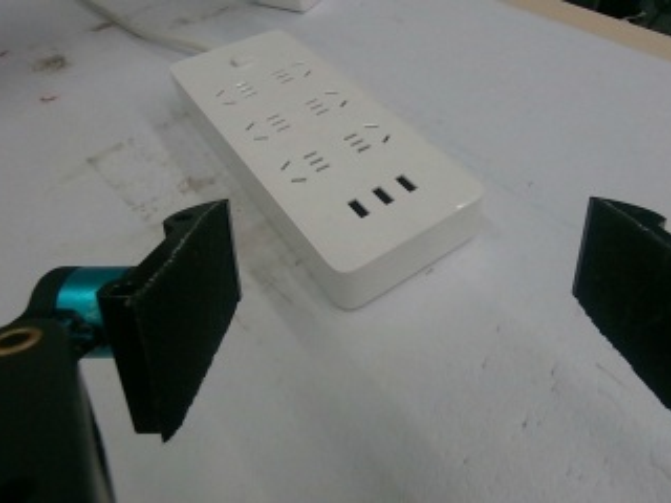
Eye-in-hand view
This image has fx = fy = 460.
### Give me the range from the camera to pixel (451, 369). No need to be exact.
0.19 metres

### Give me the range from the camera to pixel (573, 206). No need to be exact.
0.24 metres

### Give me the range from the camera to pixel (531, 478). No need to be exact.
0.16 metres

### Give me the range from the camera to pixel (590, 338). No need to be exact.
0.19 metres

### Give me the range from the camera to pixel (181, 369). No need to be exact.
0.09 metres

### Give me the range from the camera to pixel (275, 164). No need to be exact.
0.23 metres

